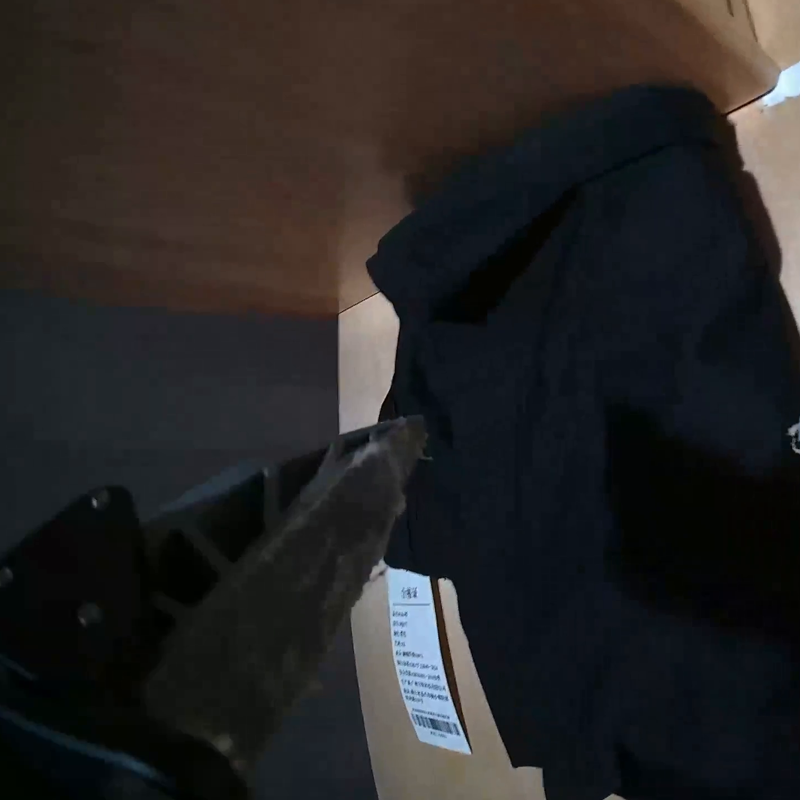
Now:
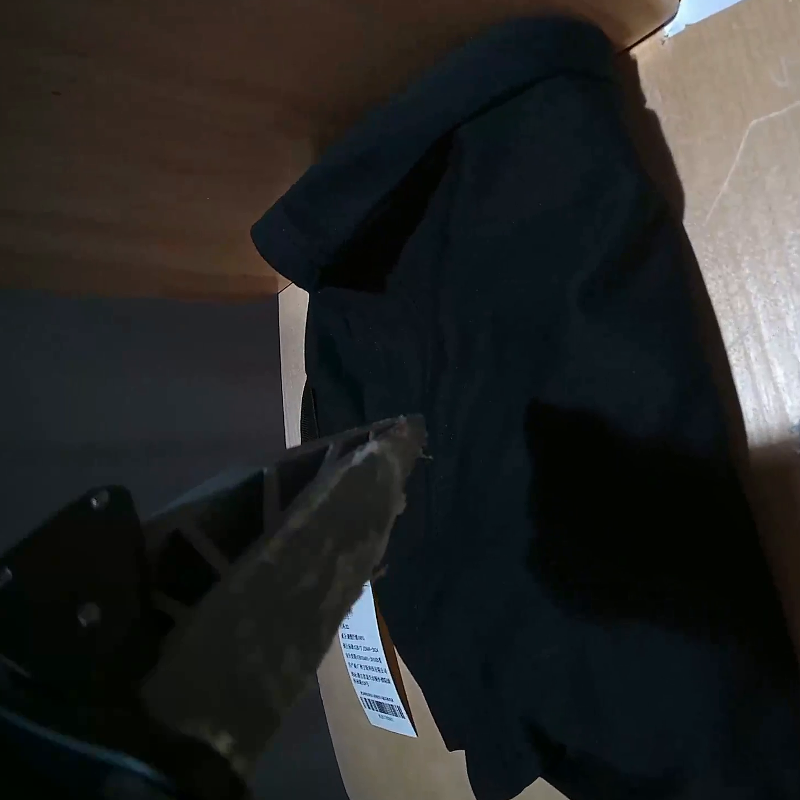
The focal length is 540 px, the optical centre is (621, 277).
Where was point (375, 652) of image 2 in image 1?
[433, 670]
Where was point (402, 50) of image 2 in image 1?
[530, 109]
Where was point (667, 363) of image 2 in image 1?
[773, 408]
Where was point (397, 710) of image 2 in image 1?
[452, 727]
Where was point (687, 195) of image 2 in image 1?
[784, 253]
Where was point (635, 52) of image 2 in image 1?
[733, 117]
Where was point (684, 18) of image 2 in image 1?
[783, 91]
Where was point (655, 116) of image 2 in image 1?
[753, 178]
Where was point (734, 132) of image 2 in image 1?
out of view
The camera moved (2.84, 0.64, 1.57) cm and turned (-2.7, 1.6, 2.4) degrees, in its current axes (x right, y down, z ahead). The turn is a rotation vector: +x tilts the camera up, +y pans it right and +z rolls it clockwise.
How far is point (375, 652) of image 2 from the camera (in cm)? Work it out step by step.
In image 1: (433, 670)
Lens distortion: too large to triangulate
Depth ≈ 25.3 cm
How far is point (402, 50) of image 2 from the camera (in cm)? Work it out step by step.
In image 1: (530, 109)
Lens distortion: too large to triangulate
Depth ≈ 15.6 cm
